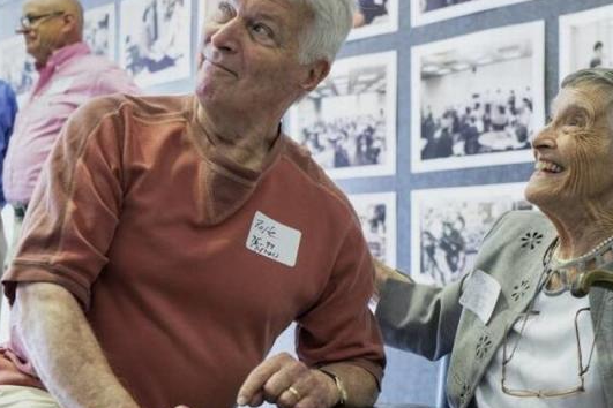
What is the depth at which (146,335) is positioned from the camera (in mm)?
1978

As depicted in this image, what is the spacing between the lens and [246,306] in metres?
2.05

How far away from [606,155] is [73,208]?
925 millimetres

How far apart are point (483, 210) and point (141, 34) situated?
2019mm

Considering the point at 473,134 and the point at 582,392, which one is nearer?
the point at 582,392

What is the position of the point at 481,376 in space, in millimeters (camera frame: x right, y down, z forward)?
(314, 309, 2070)

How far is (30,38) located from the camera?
4596mm

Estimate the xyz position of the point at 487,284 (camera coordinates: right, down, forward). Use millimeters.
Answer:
(338, 149, 2160)

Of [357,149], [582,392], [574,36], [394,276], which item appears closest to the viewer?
[582,392]

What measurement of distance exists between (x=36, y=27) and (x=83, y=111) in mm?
2648

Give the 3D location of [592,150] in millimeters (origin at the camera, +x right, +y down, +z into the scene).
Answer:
(509, -96, 2059)

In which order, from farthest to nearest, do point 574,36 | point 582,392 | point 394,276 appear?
point 574,36 > point 394,276 > point 582,392

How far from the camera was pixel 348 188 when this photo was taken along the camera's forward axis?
3.85 m

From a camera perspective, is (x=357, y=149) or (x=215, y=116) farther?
(x=357, y=149)

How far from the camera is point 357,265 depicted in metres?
2.23

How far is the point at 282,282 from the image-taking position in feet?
6.84

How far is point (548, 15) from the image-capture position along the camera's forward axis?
3152 millimetres

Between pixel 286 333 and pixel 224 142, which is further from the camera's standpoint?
pixel 286 333

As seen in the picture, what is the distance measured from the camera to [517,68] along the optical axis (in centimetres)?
324

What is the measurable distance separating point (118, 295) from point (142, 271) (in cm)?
6

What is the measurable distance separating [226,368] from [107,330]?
0.22 meters

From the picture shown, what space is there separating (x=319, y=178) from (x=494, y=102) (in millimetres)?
1205

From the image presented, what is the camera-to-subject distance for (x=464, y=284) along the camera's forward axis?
88.1 inches
